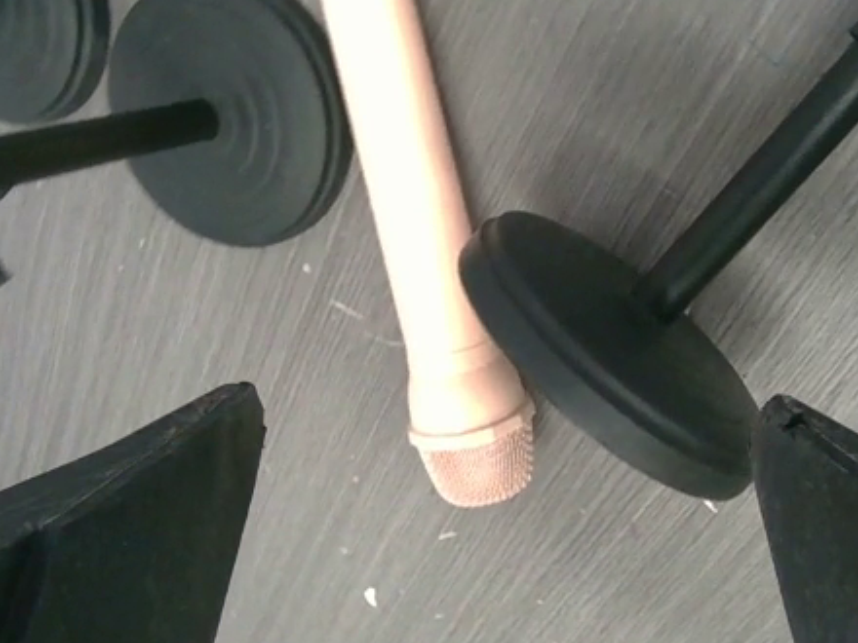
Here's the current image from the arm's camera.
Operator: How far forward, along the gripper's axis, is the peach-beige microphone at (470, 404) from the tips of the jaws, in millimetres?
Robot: roughly 89 millimetres
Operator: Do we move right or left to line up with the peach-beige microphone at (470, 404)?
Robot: left
